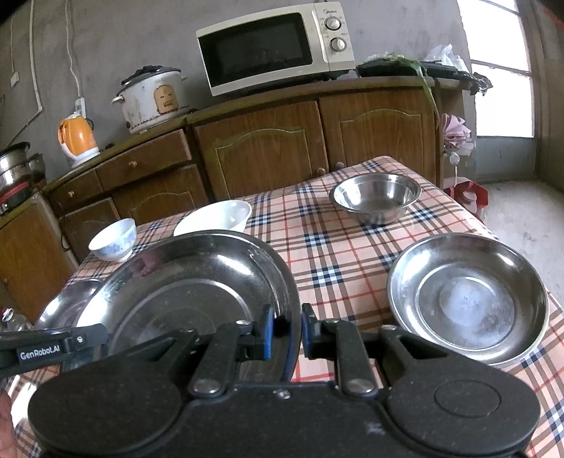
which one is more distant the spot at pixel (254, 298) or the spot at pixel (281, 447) spot at pixel (254, 298)
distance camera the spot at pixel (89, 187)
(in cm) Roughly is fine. 76
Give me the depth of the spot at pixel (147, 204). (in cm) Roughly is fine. 83
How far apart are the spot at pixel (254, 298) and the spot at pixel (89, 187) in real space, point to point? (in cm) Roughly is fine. 95
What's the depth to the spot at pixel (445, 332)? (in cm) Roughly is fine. 23
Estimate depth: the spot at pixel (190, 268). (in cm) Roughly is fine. 20
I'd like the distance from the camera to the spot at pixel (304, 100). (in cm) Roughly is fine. 66
